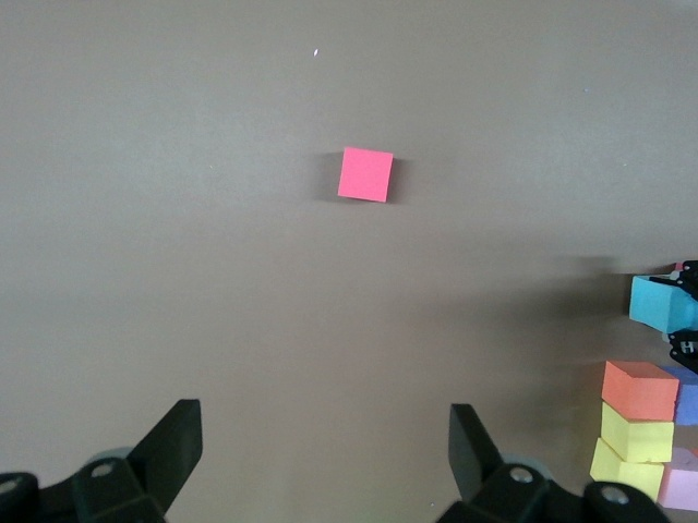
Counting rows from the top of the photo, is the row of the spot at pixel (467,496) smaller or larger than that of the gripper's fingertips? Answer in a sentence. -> The row number is larger for the spot at pixel (467,496).
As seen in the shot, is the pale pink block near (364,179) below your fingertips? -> No.
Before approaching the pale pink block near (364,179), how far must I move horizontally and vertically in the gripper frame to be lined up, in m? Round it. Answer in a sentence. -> The sideways and vertical offset from the gripper's axis to the pale pink block near (364,179) is 0.02 metres to the right and 0.14 metres up.
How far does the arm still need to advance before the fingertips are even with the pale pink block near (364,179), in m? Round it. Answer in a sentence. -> The forward offset of the pale pink block near (364,179) from the gripper's fingertips along the approach axis is 0.37 metres.
